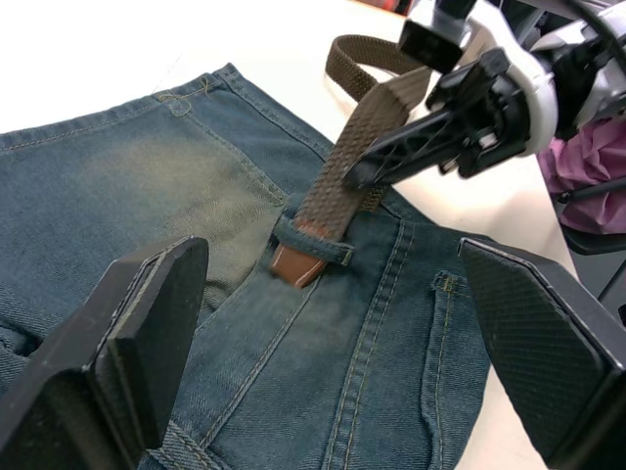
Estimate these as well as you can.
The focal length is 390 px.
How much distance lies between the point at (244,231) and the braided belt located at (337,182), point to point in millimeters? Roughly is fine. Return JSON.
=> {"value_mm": 74}
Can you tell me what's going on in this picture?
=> A robot gripper holds a brown woven belt whose leather tip is tucked through a loop on a pair of blue jeans, which are lying on a pale table.
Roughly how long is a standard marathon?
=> About 42 kilometres, or 26 miles.
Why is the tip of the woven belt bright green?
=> The tip of the belt isn't green; it is reddish-brown.
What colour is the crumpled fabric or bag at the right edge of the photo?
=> It is a pinkish purple.
